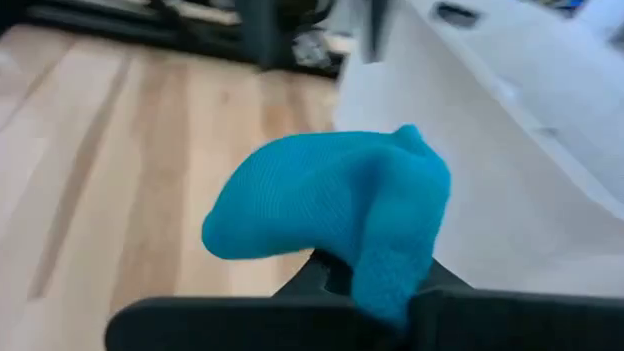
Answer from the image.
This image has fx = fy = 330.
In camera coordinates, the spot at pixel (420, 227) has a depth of 0.073 m.
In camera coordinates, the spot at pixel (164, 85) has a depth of 0.443 m.
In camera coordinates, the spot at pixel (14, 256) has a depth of 0.254 m.
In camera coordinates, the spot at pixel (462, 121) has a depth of 0.216 m.
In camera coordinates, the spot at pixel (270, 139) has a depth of 0.429 m.
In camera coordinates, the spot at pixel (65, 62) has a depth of 0.416 m.
